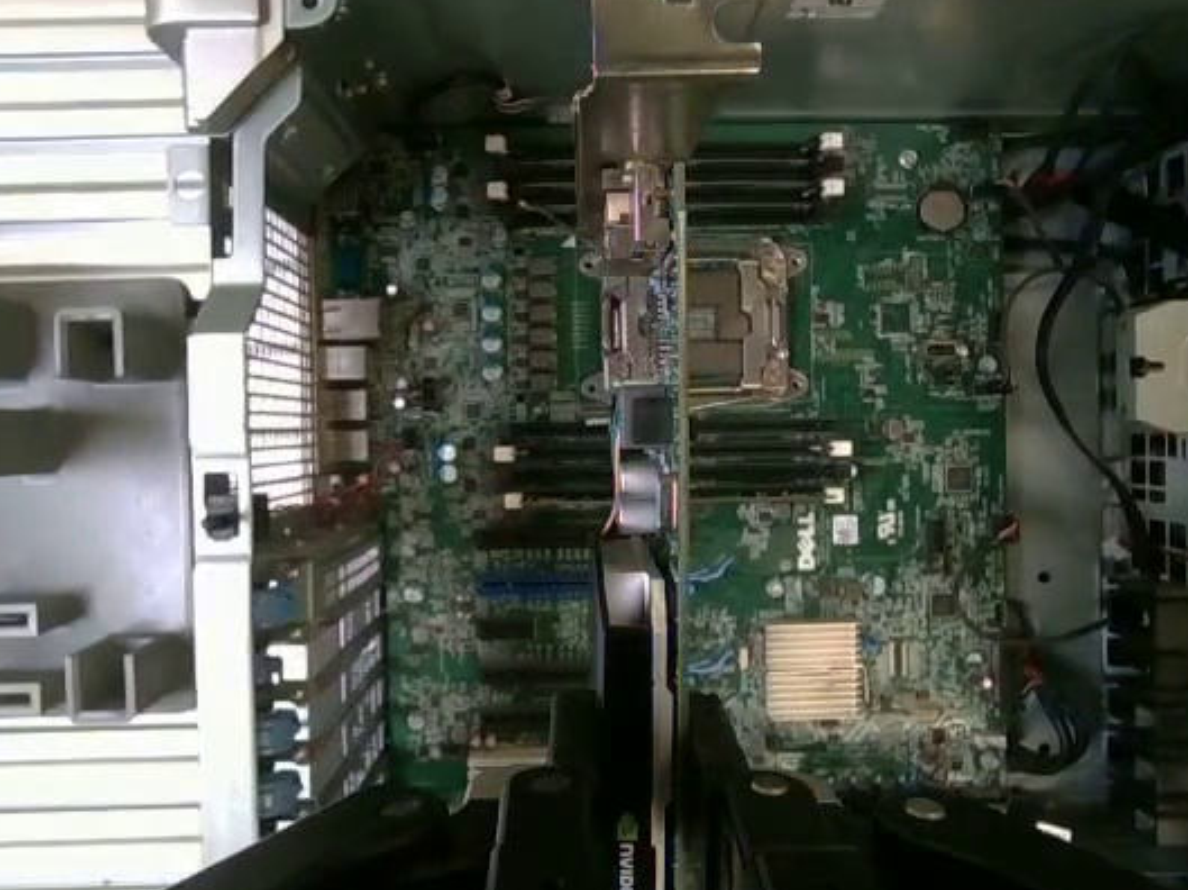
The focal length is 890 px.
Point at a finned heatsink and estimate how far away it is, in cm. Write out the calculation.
Position in the image: (820, 679)
Edges: (812, 621), (812, 724)
Apparent size = 724 - 621 = 103 px
Real size ~ 4.7 cm
Depth = focal length * real size / apparent size = 890 * 4.7 / 103 = 40.6 cm
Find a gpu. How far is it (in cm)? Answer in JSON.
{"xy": [634, 886], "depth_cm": 14.8}
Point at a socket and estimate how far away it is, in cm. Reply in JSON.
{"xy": [726, 318], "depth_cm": 39.8}
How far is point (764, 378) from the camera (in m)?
0.397
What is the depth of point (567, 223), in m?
0.398
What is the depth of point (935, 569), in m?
0.406
